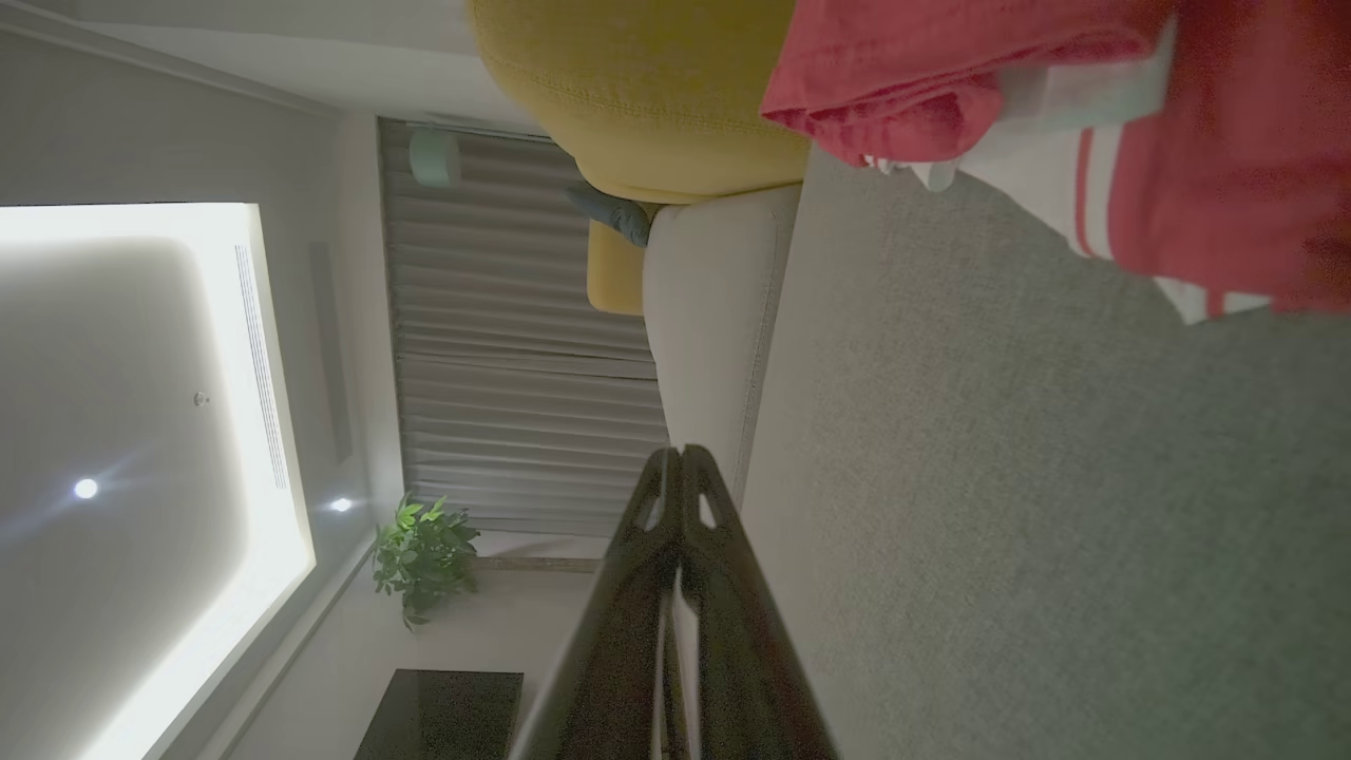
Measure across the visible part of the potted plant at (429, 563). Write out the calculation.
Actual span ~ 68.8 cm
Edge pixels: (396, 511), (450, 596)
Span in pixels = sqrt((450 - 396)**2 + (596 - 511)**2) = 101 px
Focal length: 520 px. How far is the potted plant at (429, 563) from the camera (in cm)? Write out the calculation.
Distance from the camera = focal length * actual span / span in pixels = 520 * 68.8 / 101 = 354.2 cm
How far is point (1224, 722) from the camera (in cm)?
10.0
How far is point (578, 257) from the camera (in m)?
3.590
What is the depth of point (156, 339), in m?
2.019
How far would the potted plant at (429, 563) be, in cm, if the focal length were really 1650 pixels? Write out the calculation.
Distance from the camera = focal length * actual span / span in pixels = 1650 * 68.8 / 101 = 1124.0 cm
